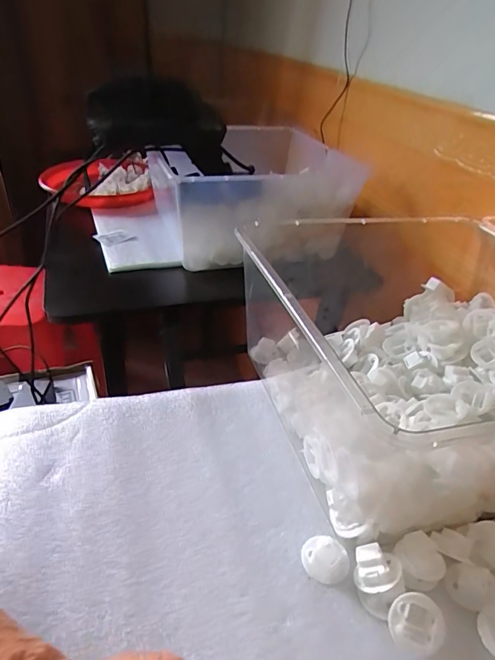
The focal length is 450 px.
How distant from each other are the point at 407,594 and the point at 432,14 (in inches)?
34.66

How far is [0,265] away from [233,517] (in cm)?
107.4

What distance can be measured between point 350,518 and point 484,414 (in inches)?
6.59

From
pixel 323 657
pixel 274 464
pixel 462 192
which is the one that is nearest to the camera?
pixel 323 657

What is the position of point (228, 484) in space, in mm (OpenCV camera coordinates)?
(-16, 126, 363)

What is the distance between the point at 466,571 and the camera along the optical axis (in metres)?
0.307

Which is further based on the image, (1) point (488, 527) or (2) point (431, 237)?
(2) point (431, 237)

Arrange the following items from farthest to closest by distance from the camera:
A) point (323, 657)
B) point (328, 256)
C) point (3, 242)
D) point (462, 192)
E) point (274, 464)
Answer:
point (3, 242), point (328, 256), point (462, 192), point (274, 464), point (323, 657)

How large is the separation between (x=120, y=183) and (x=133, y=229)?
21.1 centimetres

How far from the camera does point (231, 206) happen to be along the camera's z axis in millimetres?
659

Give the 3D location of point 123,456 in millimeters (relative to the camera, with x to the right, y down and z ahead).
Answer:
(-103, 106, 373)

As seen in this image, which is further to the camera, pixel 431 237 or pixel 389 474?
pixel 431 237

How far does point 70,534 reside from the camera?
0.309 meters

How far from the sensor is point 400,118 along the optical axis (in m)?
0.637

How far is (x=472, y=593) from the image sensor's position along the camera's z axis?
0.297 meters

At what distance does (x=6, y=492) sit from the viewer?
33.0 cm

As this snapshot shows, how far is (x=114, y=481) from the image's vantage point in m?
0.352

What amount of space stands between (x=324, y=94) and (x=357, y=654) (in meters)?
0.849

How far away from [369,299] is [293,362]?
0.803 ft

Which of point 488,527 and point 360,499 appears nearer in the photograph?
point 360,499

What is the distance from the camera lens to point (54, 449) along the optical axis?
370mm

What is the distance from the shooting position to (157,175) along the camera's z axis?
93.2cm

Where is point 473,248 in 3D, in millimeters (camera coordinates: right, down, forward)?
(266, -96, 526)
